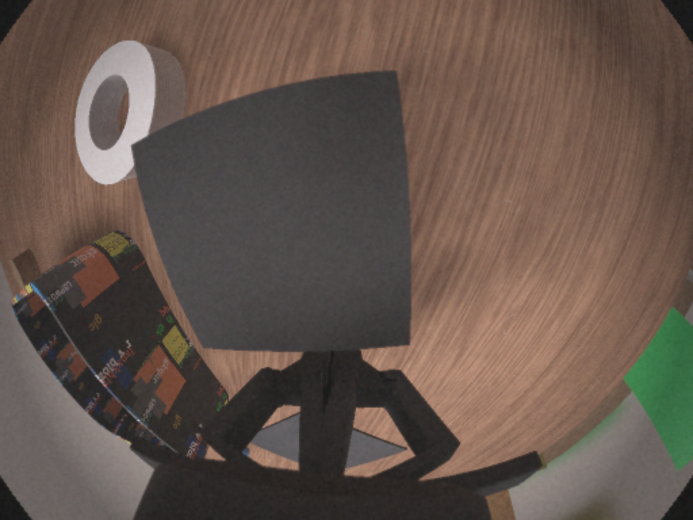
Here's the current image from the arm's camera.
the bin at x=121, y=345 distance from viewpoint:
7.9 cm
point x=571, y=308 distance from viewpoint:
10.7 cm
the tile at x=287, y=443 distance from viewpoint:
17.7 cm
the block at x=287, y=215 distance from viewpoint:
4.0 cm
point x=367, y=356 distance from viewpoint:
12.4 cm
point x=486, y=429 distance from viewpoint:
16.7 cm
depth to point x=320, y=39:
6.4 cm
